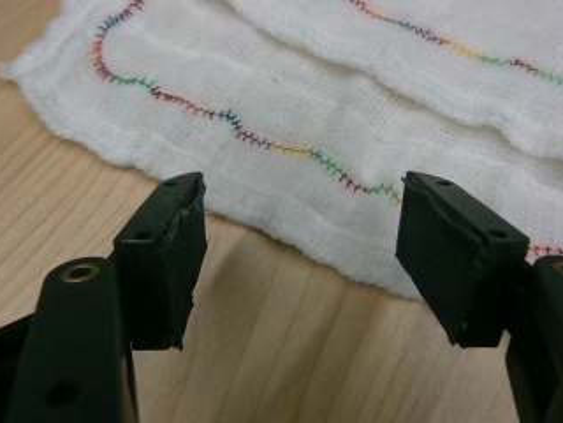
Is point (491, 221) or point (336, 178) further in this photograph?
point (336, 178)

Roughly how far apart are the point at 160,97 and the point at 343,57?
0.227 ft

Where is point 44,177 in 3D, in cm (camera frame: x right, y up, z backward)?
(-8.0, 1.2, -12.8)

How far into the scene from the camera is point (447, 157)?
0.13m

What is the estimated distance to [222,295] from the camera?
0.11 meters

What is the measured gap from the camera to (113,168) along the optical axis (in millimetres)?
130

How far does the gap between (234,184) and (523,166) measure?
98 mm

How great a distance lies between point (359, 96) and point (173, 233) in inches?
3.61

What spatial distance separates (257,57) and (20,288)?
4.41 inches

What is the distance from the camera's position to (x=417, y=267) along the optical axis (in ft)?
0.30

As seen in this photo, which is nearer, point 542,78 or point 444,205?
point 444,205

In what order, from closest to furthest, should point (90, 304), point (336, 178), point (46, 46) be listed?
point (90, 304) → point (336, 178) → point (46, 46)

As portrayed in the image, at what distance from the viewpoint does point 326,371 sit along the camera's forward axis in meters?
0.11

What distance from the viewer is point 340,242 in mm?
120

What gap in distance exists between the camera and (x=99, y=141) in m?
0.13

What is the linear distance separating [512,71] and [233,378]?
0.14 metres

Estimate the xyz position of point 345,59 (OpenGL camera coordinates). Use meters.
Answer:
(0.024, 0.056, -0.140)

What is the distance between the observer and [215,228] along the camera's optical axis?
0.12 meters

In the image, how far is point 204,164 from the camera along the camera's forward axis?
5.12 inches

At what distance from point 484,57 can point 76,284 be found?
0.15 m

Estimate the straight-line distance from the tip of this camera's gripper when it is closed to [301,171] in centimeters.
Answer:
2.3

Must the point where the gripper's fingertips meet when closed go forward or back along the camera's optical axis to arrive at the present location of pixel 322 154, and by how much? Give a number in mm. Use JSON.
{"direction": "forward", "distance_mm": 23}

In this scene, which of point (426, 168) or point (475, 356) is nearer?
point (475, 356)

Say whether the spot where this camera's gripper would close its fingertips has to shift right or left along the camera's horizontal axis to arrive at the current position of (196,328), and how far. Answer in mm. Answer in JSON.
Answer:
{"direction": "left", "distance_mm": 28}

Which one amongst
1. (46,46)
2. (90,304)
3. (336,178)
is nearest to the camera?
(90,304)

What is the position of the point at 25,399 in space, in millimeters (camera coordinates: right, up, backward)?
(-31, -23, -46)

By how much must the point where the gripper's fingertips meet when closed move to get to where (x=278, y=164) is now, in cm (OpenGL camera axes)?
(-0.5, 1.1, -2.2)
